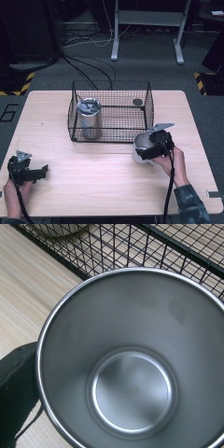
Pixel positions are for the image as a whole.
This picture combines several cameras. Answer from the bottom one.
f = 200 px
<question>How far away from the viewer does point (x=5, y=336) sit? (Unit: millimetres)</question>
<answer>202</answer>
<question>So how far is point (x=212, y=267) from point (x=218, y=295)? (Unit: millimetres)</question>
<answer>124</answer>
<question>Could you check if point (x=161, y=247) is closer to the camera than 400 millimeters?</question>
<answer>Yes</answer>
<question>what is distance of point (x=35, y=327) to the camera
(Unit: millimetres)</question>
<answer>205</answer>
<question>If you measured from the camera, how much farther would point (x=218, y=295) be than point (x=27, y=439)? (Unit: millimetres)</question>
<answer>49</answer>
<question>Now determine: point (x=212, y=267) or point (x=69, y=271), which is farther from the camera?</question>
<answer>point (x=69, y=271)</answer>
